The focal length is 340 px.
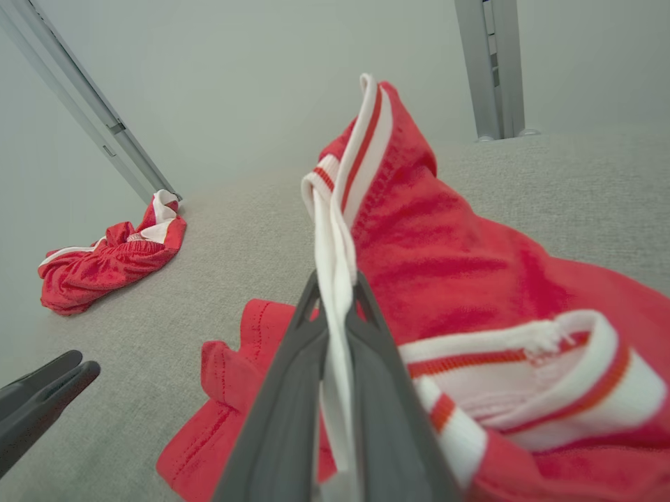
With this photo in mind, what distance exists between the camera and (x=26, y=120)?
767 millimetres

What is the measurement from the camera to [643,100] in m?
0.48

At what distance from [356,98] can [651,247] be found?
0.57 meters

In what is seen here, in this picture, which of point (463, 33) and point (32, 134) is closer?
point (463, 33)

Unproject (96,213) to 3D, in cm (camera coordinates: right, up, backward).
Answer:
(-64.4, 10.3, -90.3)

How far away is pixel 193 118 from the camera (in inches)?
34.37

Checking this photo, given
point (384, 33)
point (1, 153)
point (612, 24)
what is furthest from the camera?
point (1, 153)

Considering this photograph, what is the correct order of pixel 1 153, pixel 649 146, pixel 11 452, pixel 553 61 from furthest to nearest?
pixel 1 153
pixel 553 61
pixel 649 146
pixel 11 452

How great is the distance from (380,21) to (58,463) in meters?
0.68

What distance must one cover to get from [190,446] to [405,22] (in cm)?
61.9

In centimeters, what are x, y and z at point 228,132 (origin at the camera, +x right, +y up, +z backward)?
(-26.8, 30.0, -85.7)

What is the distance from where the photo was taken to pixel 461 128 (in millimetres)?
616

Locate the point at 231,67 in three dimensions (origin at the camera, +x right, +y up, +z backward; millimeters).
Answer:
(-223, 397, -728)

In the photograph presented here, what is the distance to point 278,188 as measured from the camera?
43.9 centimetres

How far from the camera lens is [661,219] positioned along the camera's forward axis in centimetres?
19.3

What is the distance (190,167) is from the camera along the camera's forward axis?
1.01 metres

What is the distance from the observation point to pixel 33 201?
2.587ft

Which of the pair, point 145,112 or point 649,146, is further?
point 145,112

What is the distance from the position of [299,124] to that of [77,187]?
0.61 metres

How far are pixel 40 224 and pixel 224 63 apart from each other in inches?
23.31

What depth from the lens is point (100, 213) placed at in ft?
2.99

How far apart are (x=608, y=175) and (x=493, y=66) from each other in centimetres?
38.8
